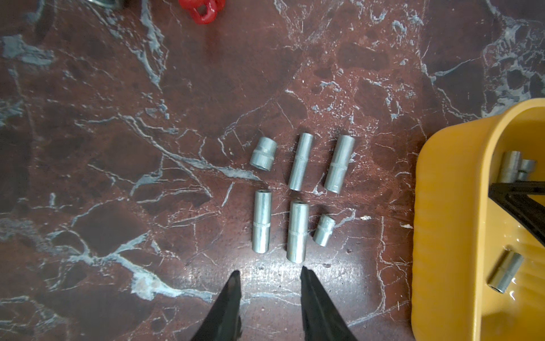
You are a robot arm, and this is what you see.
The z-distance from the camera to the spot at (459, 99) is twenty centimetres.
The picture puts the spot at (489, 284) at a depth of twenty-one centimetres.
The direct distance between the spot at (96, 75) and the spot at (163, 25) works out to six centimetres.
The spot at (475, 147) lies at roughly thirteen centimetres from the camera.
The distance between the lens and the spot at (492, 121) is thirteen centimetres.
